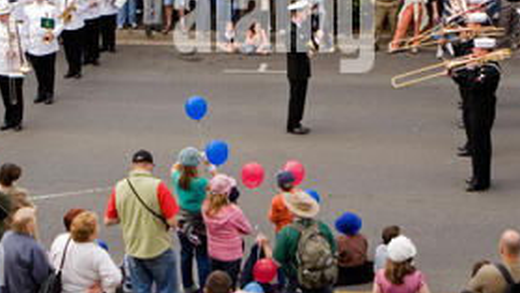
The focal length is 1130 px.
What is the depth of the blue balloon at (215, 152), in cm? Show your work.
Opposite edges: (216, 139), (216, 166)
True span ≈ 24.1 cm
Span in pixels = 166 − 139 = 27 px
Depth = focal length × true span ÷ span in pixels = 1130 × 24.1 ÷ 27 = 1008.6 cm
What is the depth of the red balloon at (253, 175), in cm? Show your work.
Opposite edges: (252, 161), (252, 189)
True span ≈ 23.6 cm
Span in pixels = 189 − 161 = 28 px
Depth = focal length × true span ÷ span in pixels = 1130 × 23.6 ÷ 28 = 952.4 cm
